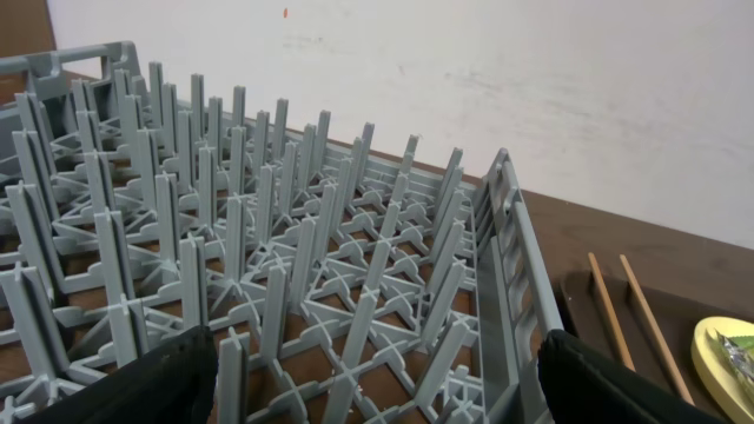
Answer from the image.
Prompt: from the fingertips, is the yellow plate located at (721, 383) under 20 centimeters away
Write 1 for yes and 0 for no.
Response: 0

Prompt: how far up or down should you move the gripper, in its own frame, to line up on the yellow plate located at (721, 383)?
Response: 20.0 centimeters down

